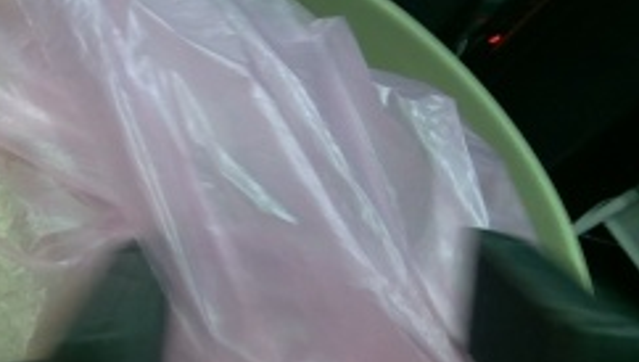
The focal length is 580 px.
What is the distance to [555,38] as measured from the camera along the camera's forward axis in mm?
1869

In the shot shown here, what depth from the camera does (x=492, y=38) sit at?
6.774 ft

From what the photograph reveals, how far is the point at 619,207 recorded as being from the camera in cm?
179.6

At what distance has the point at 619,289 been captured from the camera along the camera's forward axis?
6.601ft

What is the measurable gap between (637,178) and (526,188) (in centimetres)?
172.8

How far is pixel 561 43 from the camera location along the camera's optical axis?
183.5 cm

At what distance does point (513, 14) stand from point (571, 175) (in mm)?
569

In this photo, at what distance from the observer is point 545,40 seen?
1906 millimetres

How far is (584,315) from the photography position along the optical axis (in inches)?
2.79

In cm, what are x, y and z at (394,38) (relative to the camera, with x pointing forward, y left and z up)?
(27.7, -3.4, 6.6)

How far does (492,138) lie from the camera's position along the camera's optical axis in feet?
0.889

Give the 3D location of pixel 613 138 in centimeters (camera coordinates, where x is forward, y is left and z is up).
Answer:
(166.9, -80.9, 11.3)

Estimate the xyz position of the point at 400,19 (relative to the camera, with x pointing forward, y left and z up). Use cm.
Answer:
(27.3, -3.6, 7.3)

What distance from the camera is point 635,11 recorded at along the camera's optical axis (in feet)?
5.323

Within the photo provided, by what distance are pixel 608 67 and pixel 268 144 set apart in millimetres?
1720
